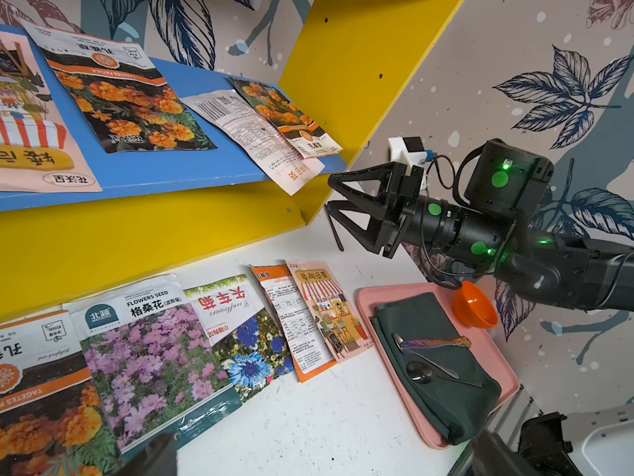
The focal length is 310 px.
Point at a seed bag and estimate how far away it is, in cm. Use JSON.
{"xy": [257, 137], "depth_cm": 40.0}
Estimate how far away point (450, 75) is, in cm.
74.4
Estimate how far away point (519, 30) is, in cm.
63.9
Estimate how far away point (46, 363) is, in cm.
27.2
